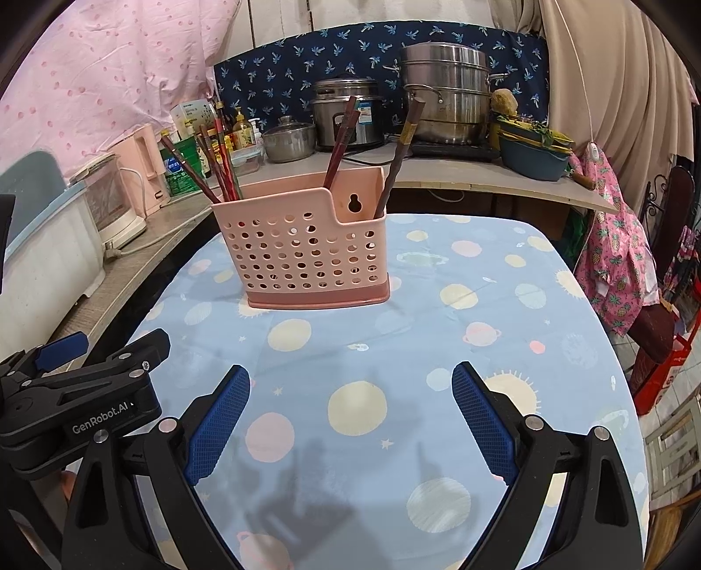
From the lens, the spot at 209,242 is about 0.512 meters away.
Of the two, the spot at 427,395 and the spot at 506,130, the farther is the spot at 506,130.
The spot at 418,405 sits 0.220 meters from the camera.
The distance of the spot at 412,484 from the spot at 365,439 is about 0.056 meters.
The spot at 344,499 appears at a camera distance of 0.166 meters.
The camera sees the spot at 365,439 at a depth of 0.203 meters.
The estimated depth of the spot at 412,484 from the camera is 0.169 meters.
